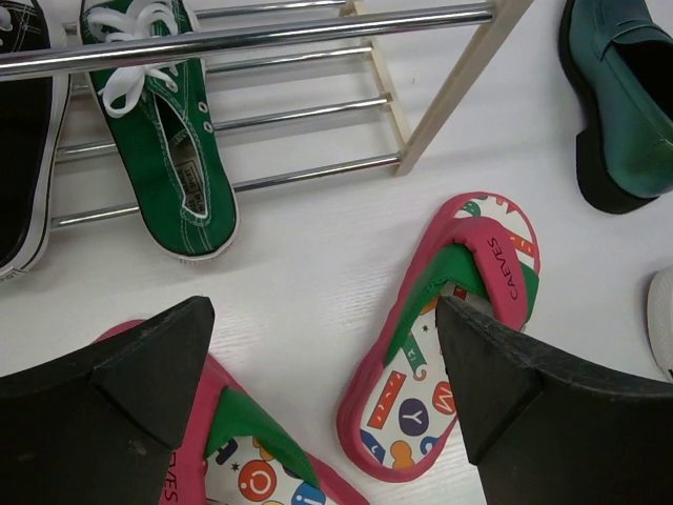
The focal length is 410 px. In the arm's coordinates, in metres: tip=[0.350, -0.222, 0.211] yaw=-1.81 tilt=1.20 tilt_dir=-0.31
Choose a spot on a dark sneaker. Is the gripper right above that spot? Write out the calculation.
Dark sneaker: pixel (34, 102)
Where the gripper would land: (292, 351)
Gap right in the image ≈ -0.193 m
Gap up in the image ≈ 0.166 m
Image right, in the arm's axes = (cos(yaw), sin(yaw)) = (cos(-1.81), sin(-1.81)) = (-0.237, -0.972)
Image up, in the arm's axes = (-sin(yaw), cos(yaw)) = (0.972, -0.237)
Move = gap right × image right + gap up × image up = -0.193 × (-0.237, -0.972) + 0.166 × (0.972, -0.237) = (0.207, 0.148) m
New position = tip + move = (0.350, -0.222) + (0.207, 0.148) = (0.557, -0.074) m
Length of the move = √(0.207² + 0.148²) = 0.254 m
Lined up (within 0.02 m)? 0.254 ≥ 0.02, so no
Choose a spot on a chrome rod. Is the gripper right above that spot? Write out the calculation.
Chrome rod: pixel (82, 218)
Where the gripper would land: (292, 351)
Gap right in the image ≈ -0.165 m
Gap up in the image ≈ 0.095 m
Image right, in the arm's axes = (cos(yaw), sin(yaw)) = (cos(-1.81), sin(-1.81)) = (-0.237, -0.972)
Image up, in the arm's axes = (-sin(yaw), cos(yaw)) = (0.972, -0.237)
Move = gap right × image right + gap up × image up = -0.165 × (-0.237, -0.972) + 0.095 × (0.972, -0.237) = (0.131, 0.138) m
New position = tip + move = (0.350, -0.222) + (0.131, 0.138) = (0.481, -0.084) m
Length of the move = √(0.131² + 0.138²) = 0.190 m
Lined up (within 0.02 m)? 0.190 ≥ 0.02, so no
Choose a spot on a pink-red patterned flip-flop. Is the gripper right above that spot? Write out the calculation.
Pink-red patterned flip-flop: pixel (477, 255)
Where the gripper would land: (292, 351)
Gap right in the image ≈ 0.122 m
Gap up in the image ≈ 0.058 m
Image right, in the arm's axes = (cos(yaw), sin(yaw)) = (cos(-1.81), sin(-1.81)) = (-0.237, -0.972)
Image up, in the arm's axes = (-sin(yaw), cos(yaw)) = (0.972, -0.237)
Move = gap right × image right + gap up × image up = 0.122 × (-0.237, -0.972) + 0.058 × (0.972, -0.237) = (0.027, -0.132) m
New position = tip + move = (0.350, -0.222) + (0.027, -0.132) = (0.377, -0.354) m
Length of the move = √(0.027² + (-0.132)²) = 0.135 m
Lined up (within 0.02 m)? 0.135 ≥ 0.02, so no
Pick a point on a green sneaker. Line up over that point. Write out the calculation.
Green sneaker: pixel (153, 104)
Where the gripper would land: (292, 351)
Gap right in the image ≈ -0.101 m
Gap up in the image ≈ 0.146 m
Image right, in the arm's axes = (cos(yaw), sin(yaw)) = (cos(-1.81), sin(-1.81)) = (-0.237, -0.972)
Image up, in the arm's axes = (-sin(yaw), cos(yaw)) = (0.972, -0.237)
Move = gap right × image right + gap up × image up = -0.101 × (-0.237, -0.972) + 0.146 × (0.972, -0.237) = (0.166, 0.064) m
New position = tip + move = (0.350, -0.222) + (0.166, 0.064) = (0.516, -0.158) m
Length of the move = √(0.166² + 0.064²) = 0.178 m
Lined up to begin with (within 0.02 m)? 0.178 ≥ 0.02, so no
